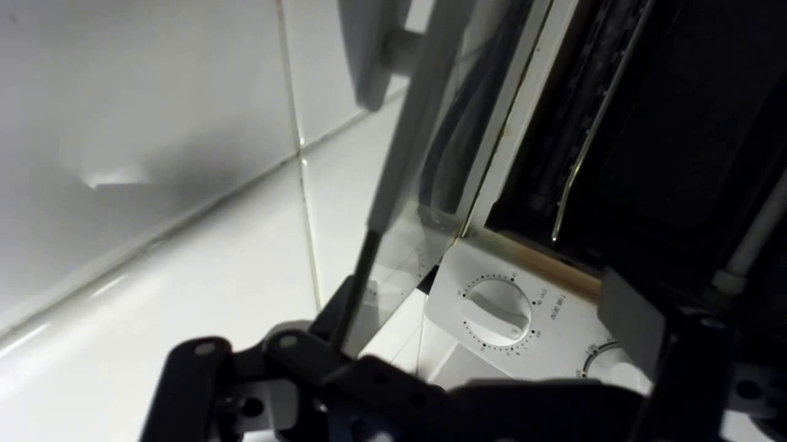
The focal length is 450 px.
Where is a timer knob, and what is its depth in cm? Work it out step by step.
Pixel: (495, 306)
Edge pixels: (474, 286), (521, 338)
Apparent size = √((521 - 474)² + (338 - 286)²) = 70 px
Actual size ≈ 4.1 cm
Depth = focal length · actual size / apparent size = 450 · 4.1 / 70 = 26.4 cm
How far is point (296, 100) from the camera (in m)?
0.146
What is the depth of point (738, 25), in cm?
36.2
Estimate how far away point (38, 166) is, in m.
0.093
